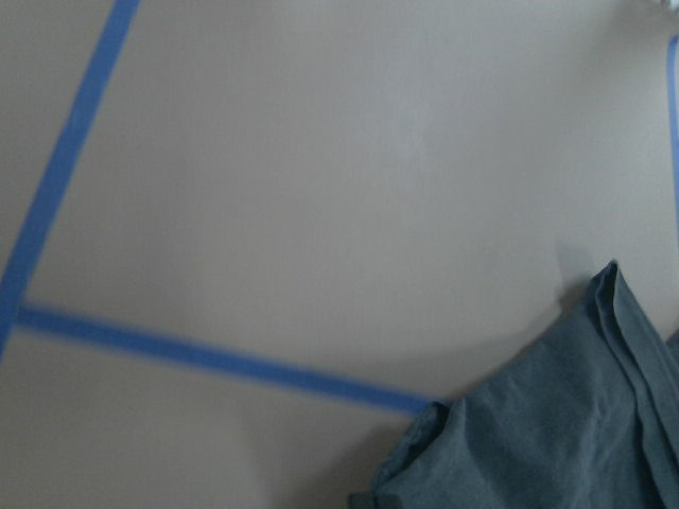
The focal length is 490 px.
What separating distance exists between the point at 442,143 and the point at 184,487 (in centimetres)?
22.2

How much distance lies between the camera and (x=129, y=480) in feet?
0.619

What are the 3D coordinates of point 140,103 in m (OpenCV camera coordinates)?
(-0.091, -0.070, 0.224)

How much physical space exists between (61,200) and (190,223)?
0.169 feet

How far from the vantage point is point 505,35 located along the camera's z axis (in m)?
0.337

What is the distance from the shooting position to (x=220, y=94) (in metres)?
0.241

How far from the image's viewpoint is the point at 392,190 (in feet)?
0.883

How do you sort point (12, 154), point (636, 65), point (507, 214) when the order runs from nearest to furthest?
point (12, 154) < point (507, 214) < point (636, 65)

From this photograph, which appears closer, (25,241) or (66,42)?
(25,241)

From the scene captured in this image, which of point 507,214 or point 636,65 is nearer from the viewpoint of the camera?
point 507,214

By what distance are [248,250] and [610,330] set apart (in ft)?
0.722

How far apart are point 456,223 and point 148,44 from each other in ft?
0.602

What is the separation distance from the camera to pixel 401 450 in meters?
0.228

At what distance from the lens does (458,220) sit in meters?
0.283

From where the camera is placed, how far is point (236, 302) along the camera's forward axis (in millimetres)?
220

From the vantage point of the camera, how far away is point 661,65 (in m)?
0.407

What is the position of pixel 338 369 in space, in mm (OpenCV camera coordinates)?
(0, 53, 232)

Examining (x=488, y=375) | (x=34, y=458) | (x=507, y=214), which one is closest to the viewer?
(x=34, y=458)

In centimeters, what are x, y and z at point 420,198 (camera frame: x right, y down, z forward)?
(4.5, -3.3, 27.6)

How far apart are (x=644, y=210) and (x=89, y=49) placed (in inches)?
14.13

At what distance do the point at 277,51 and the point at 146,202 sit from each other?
0.108 metres

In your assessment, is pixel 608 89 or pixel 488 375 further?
pixel 608 89

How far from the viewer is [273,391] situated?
21.8 cm
